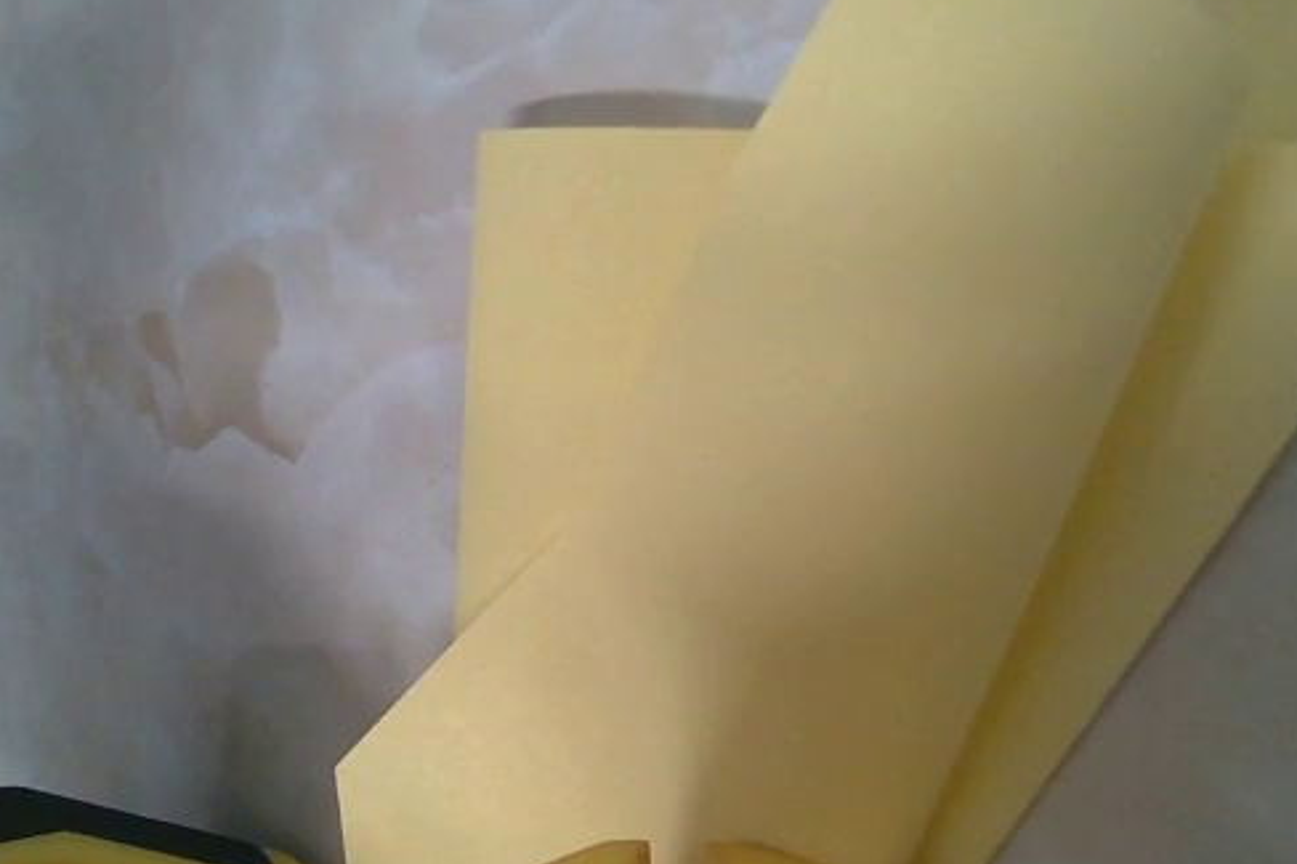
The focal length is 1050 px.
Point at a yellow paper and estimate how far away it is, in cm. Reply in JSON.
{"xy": [894, 349], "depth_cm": 7.6}
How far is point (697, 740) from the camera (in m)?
0.092
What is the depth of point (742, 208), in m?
0.082
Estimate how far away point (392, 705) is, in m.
0.126
